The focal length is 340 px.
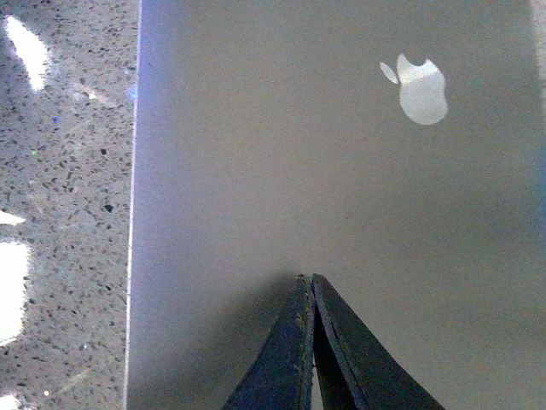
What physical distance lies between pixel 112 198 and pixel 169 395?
0.09 metres

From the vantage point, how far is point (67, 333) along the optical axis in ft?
0.45

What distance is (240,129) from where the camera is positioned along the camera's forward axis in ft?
0.34

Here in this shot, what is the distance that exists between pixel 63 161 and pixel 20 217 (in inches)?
1.15

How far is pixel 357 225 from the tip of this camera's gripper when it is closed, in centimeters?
2.9

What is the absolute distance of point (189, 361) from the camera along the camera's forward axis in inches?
3.51

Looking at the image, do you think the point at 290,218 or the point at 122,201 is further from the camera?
the point at 122,201

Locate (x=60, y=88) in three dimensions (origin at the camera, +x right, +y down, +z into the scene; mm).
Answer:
(-97, -55, 152)

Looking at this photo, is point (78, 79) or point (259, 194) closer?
point (259, 194)

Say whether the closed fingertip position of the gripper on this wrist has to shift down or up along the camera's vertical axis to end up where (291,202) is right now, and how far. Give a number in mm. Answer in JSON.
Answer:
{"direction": "up", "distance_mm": 25}

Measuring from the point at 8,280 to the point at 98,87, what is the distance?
91 millimetres

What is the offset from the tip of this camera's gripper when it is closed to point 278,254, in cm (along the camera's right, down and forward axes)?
(-0.6, -0.9, 0.2)

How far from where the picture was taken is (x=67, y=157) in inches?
5.84

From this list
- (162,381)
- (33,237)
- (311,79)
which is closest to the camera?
(162,381)

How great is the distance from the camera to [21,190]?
0.14m

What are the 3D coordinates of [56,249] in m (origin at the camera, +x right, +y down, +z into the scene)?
(-0.092, 0.017, 0.142)

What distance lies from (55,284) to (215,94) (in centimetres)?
10.5

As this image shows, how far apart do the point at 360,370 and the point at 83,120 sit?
152mm

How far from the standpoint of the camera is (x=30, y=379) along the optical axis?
0.13 metres

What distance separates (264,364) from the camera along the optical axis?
0.211 ft

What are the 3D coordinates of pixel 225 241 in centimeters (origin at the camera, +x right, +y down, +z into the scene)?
(-1.4, 0.9, 9.8)

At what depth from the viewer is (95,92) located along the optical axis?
0.505 feet

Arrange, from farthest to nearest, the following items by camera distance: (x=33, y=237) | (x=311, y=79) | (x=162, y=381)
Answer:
(x=33, y=237) → (x=311, y=79) → (x=162, y=381)

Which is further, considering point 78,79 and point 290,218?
point 78,79

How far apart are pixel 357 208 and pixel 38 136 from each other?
14.0 centimetres

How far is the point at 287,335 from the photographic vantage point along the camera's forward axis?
7.1 centimetres

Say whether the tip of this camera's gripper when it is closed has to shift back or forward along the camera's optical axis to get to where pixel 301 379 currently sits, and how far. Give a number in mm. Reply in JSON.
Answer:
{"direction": "back", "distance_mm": 39}
